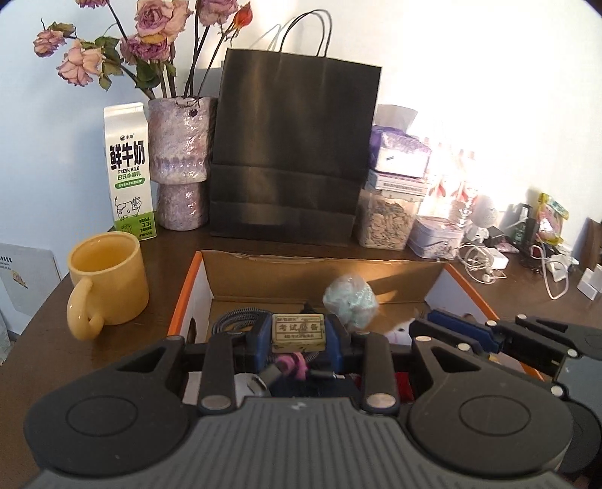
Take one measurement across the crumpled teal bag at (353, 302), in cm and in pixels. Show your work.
True span ≈ 6.3 cm
Edge pixels: (331, 283), (373, 318)
Span in the image = √((373 - 331)² + (318 - 283)²) = 55 px
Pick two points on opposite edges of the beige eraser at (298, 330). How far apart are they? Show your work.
True span ≈ 1.8 cm
Edge pixels: (298, 314), (298, 352)
Span in the image = 352 - 314 = 38 px
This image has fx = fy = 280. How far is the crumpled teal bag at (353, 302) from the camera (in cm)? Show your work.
Distance from the camera = focal length · true span / span in the image = 280 · 6.3 / 55 = 32.1 cm
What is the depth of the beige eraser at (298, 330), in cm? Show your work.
Distance from the camera = focal length · true span / span in the image = 280 · 1.8 / 38 = 13.3 cm
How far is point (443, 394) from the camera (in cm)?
5.7
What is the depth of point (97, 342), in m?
0.24
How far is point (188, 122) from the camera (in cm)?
39.0
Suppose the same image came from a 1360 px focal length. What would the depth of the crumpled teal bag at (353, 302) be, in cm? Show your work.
Distance from the camera = focal length · true span / span in the image = 1360 · 6.3 / 55 = 155.8 cm
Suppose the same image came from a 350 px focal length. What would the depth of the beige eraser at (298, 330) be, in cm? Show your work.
Distance from the camera = focal length · true span / span in the image = 350 · 1.8 / 38 = 16.6 cm
